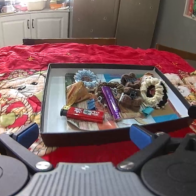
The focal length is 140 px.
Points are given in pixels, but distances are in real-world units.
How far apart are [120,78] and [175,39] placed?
1.223 metres

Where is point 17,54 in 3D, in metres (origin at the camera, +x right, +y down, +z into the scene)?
(-0.292, -0.158, 0.450)

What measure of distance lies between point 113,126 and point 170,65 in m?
0.430

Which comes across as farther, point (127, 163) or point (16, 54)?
point (16, 54)

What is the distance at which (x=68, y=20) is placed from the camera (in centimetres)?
149.5

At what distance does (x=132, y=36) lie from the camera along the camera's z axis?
1.416 m

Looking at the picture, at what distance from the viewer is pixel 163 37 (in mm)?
1385

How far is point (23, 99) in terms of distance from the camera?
0.297 m

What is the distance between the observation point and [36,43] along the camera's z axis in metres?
0.599

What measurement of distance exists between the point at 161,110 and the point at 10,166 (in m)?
0.331

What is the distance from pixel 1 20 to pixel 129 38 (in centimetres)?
153.2

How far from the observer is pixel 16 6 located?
1.338 metres

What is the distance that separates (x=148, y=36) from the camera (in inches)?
57.15

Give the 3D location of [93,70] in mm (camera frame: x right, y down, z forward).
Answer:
(-12, -76, 391)

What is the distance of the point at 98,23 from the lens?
1271 mm

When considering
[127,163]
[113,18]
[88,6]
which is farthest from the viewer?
[113,18]

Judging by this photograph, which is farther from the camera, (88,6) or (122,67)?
(88,6)

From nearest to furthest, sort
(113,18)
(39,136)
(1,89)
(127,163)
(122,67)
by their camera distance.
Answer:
(127,163) → (39,136) → (1,89) → (122,67) → (113,18)

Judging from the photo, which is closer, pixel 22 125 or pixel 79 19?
pixel 22 125

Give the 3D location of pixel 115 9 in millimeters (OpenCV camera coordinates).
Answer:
(182, -851, 1206)

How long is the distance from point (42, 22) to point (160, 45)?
136.2cm

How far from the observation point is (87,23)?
125.1 cm

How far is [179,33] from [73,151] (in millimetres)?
1453
